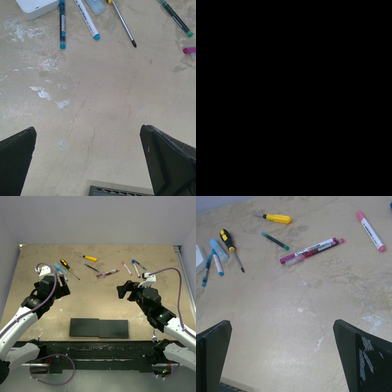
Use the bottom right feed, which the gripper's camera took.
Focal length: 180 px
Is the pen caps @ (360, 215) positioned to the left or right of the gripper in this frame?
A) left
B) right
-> B)
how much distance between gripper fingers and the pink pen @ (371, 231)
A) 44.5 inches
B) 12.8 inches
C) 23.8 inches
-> B)
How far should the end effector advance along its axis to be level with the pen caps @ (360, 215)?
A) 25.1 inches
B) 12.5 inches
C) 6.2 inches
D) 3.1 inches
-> B)
